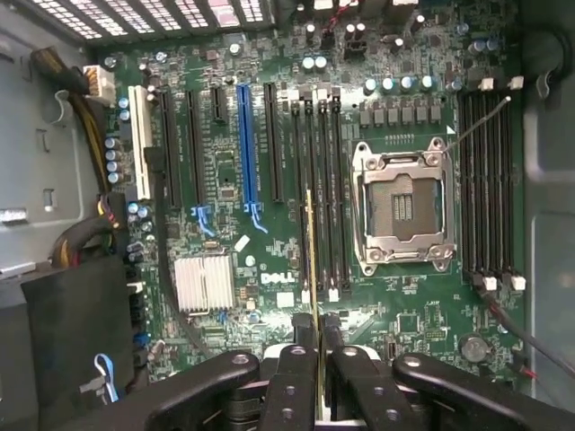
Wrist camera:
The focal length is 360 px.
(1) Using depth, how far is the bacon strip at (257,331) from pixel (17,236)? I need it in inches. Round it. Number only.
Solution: Bacon strip not visible
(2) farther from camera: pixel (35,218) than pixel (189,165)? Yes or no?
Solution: No
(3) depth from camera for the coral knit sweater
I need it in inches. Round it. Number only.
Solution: No coral knit sweater in view
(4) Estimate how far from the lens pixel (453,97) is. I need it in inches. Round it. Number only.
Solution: 10
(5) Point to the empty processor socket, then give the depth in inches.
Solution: (401,207), 11 in
